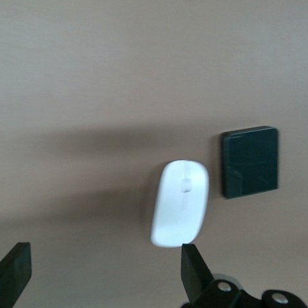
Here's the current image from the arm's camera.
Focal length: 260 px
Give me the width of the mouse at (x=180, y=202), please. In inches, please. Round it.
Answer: 3 in
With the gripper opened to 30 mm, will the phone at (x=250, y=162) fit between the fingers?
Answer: no
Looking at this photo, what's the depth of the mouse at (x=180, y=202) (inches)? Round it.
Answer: 12 in
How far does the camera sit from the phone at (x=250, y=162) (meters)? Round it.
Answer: 0.32 m
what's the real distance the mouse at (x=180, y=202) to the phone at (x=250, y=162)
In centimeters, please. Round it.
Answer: 10 cm
